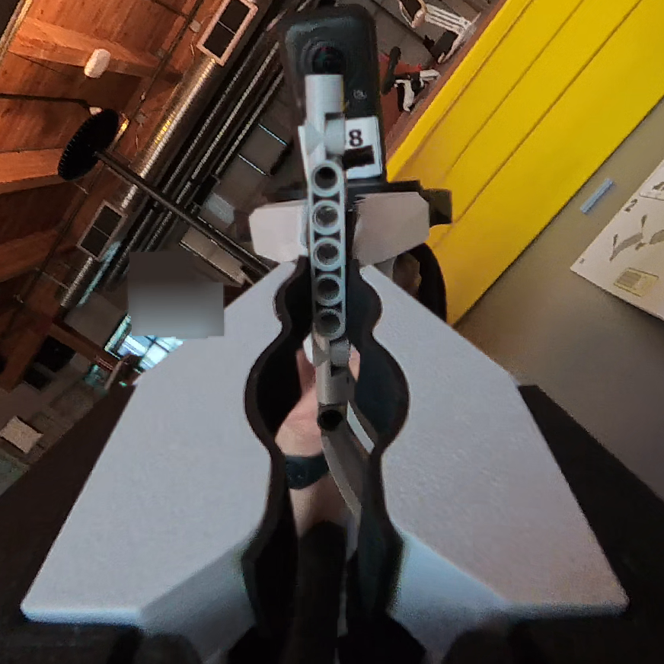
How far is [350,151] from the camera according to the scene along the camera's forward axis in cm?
28.2

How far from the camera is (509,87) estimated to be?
365mm

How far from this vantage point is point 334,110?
13.0 cm

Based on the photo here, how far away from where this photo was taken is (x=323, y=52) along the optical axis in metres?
0.278

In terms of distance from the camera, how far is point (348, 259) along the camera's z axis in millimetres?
135
